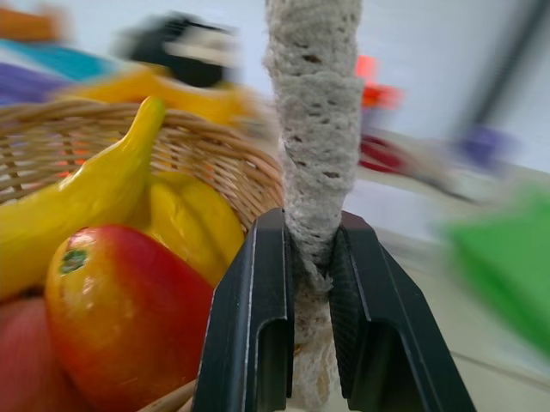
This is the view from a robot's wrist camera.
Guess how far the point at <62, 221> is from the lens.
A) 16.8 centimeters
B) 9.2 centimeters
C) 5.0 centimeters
A)
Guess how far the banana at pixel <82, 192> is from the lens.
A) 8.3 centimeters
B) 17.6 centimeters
B)
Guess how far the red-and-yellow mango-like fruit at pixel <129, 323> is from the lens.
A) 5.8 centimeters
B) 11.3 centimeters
B)
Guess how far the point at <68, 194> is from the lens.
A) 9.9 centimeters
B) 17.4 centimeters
B)
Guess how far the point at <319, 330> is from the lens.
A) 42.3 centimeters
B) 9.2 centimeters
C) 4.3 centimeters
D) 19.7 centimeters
B)
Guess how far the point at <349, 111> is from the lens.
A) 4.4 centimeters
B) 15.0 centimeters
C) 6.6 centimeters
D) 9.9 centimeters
C)
